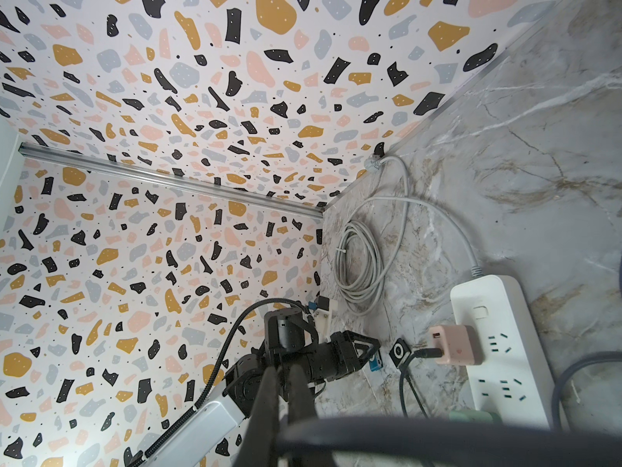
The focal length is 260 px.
**The surface at <458, 50> and the pink charger at <452, 346>: which is further from the camera?**
the surface at <458, 50>

**Need the closer of the surface at <4, 213> and the surface at <297, 411> to the camera.**
the surface at <297, 411>

**If I drew a straight line from the surface at <4, 213> to the pink charger at <452, 346>, how long would it be? In meters, please.**
1.09 m

